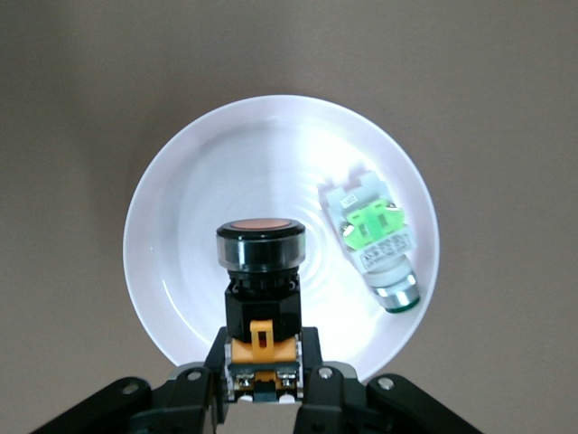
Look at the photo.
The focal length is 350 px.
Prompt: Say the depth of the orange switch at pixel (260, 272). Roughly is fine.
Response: 5 inches

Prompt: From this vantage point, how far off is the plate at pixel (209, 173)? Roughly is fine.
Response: 8 inches

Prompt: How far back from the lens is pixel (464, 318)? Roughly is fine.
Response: 9 inches

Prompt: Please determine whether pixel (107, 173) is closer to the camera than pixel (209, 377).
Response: No

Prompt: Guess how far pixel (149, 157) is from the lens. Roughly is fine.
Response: 8 inches

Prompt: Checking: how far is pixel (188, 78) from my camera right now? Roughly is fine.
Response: 8 inches

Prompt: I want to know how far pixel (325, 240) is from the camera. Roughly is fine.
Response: 9 inches

